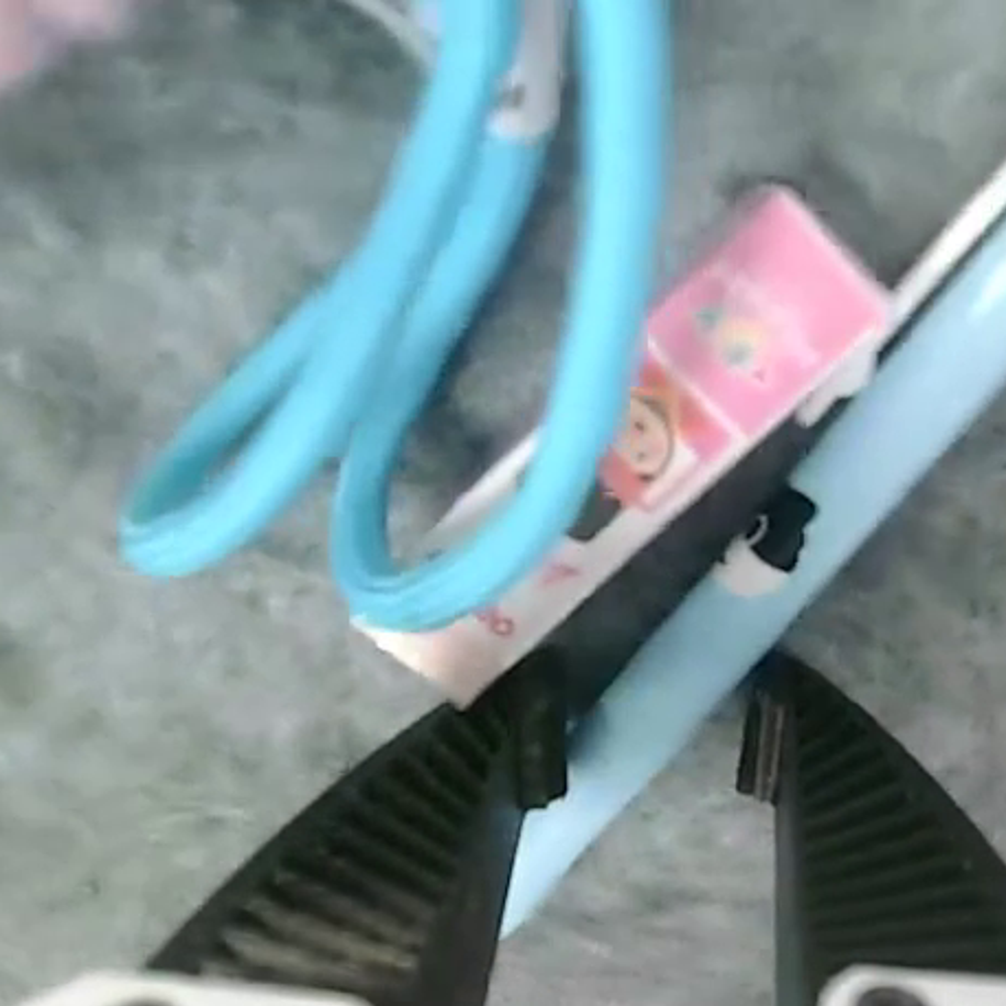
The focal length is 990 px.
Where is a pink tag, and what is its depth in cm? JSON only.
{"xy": [778, 308], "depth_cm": 8.7}
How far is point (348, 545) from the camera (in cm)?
10.0
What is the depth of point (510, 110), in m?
0.087
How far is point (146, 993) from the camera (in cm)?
7.1
